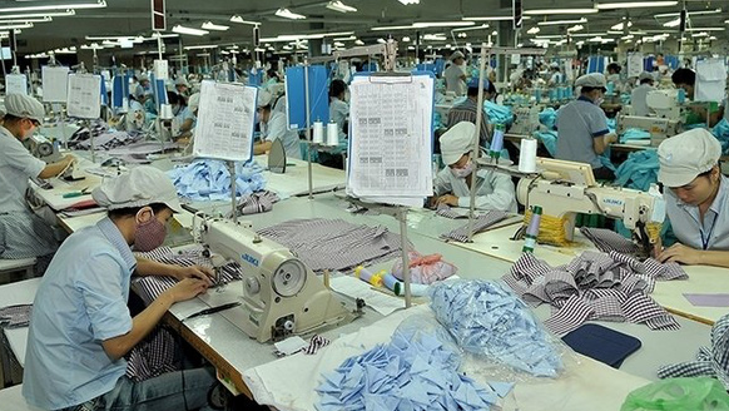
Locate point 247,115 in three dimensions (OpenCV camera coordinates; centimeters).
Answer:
(-64, -49, 355)

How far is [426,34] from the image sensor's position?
767 inches

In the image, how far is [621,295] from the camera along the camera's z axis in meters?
2.46

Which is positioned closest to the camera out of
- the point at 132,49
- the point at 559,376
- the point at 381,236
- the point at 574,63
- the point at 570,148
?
the point at 559,376

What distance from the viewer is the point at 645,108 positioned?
26.2ft

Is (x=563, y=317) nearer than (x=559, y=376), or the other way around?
(x=559, y=376)

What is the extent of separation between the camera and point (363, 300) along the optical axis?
2550 mm

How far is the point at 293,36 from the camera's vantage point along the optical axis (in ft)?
52.2

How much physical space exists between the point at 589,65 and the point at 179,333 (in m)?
12.2

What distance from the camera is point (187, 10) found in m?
13.6

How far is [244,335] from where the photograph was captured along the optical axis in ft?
7.51

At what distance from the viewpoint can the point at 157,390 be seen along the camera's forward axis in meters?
2.46

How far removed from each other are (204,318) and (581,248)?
1.82 metres

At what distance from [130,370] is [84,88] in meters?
4.53

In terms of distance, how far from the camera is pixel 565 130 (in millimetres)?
6366

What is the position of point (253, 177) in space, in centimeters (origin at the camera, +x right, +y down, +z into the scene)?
(-78, -20, 459)

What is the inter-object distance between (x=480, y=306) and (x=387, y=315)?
50 cm

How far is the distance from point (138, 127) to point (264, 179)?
4.24 m

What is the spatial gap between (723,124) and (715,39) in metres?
17.4

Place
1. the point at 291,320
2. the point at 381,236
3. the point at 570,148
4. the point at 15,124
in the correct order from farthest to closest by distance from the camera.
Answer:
the point at 570,148, the point at 15,124, the point at 381,236, the point at 291,320

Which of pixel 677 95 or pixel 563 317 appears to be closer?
pixel 563 317

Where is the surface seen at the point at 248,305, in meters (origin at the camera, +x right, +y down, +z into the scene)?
(-0.41, 0.36, 2.32)

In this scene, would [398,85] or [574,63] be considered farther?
[574,63]
